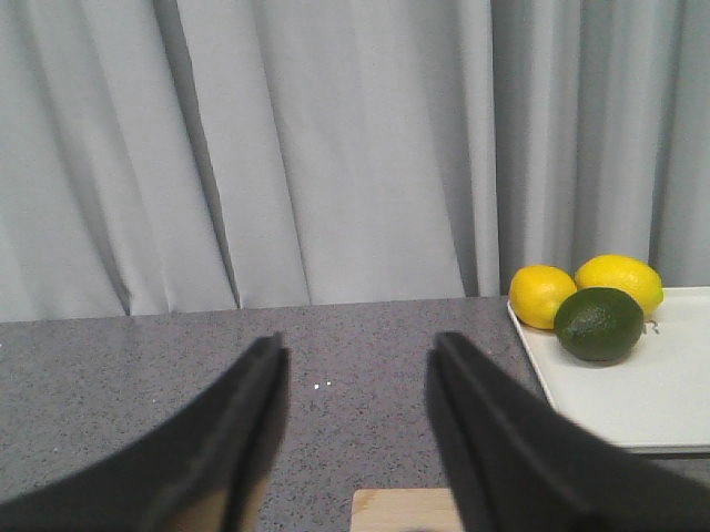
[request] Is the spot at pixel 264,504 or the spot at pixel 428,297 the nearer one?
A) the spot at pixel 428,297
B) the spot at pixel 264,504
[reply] B) the spot at pixel 264,504
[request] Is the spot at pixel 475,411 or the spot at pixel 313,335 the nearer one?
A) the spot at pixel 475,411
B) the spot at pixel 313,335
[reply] A) the spot at pixel 475,411
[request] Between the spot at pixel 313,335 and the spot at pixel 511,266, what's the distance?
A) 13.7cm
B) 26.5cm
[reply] B) 26.5cm
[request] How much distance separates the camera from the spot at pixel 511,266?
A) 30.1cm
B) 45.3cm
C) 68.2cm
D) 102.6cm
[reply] C) 68.2cm
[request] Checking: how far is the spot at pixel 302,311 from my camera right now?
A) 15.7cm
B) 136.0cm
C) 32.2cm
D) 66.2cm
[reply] D) 66.2cm
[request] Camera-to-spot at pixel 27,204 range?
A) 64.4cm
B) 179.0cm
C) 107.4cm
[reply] A) 64.4cm
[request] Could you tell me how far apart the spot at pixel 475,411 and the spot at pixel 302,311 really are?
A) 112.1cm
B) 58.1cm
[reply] B) 58.1cm
